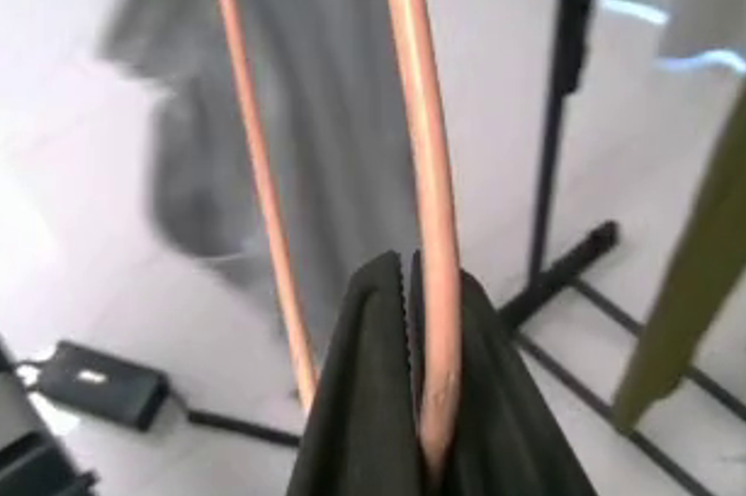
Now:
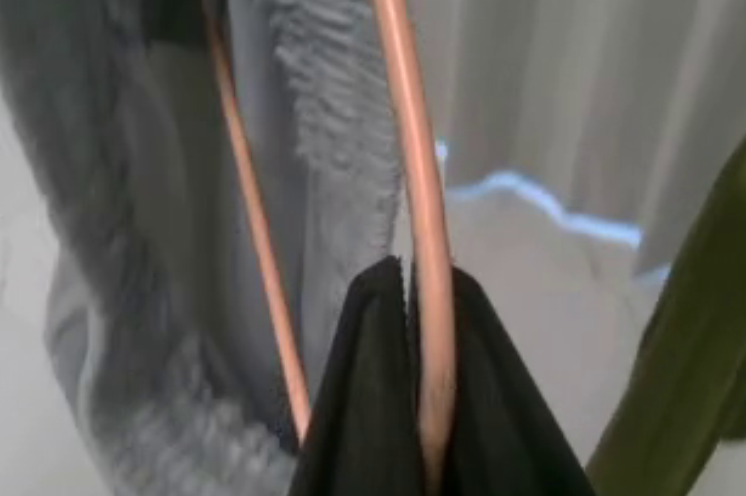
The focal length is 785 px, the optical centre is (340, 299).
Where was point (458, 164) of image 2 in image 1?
[676, 30]
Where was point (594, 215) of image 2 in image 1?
out of view
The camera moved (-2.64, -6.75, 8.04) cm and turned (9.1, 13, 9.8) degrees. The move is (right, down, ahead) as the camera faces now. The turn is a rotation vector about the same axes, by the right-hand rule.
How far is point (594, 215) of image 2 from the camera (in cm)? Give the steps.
Same point in image 1: out of view, so can't triangulate
Depth by eye: about 151.9 cm
